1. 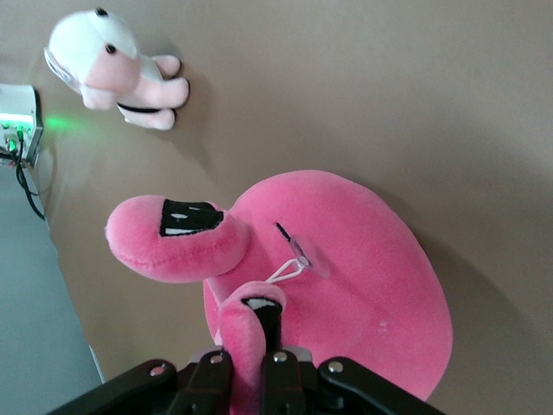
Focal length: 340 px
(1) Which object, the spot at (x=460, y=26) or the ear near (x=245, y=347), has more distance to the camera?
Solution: spot at (x=460, y=26)
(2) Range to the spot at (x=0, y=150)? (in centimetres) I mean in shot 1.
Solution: 95.7
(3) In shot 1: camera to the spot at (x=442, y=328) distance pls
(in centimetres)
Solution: 18.0
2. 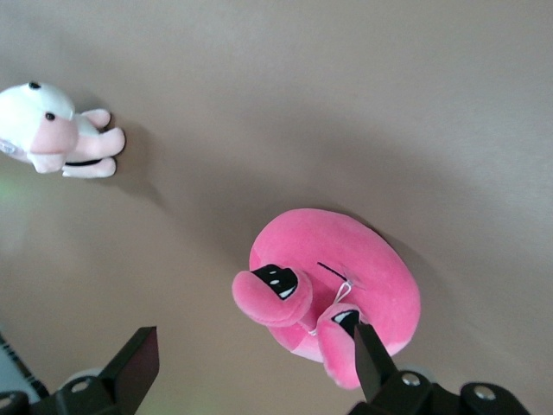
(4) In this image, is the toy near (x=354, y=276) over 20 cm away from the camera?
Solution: Yes.
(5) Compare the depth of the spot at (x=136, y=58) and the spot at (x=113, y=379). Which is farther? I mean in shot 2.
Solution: spot at (x=136, y=58)
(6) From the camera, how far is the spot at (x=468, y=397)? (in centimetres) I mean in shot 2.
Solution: 9.4
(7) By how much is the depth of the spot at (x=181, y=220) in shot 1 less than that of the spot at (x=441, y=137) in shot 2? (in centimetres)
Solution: 18.7
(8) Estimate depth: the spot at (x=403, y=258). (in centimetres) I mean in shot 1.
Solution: 18.3
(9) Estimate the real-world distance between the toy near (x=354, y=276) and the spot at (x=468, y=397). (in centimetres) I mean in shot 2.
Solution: 19.9
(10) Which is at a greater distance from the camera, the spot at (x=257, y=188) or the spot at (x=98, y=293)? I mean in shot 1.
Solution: spot at (x=98, y=293)
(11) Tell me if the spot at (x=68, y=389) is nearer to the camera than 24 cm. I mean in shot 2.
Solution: Yes.
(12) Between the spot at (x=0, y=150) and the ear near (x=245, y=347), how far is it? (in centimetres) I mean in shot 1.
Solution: 117.3
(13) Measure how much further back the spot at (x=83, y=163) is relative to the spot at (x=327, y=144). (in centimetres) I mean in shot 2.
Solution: 13.0
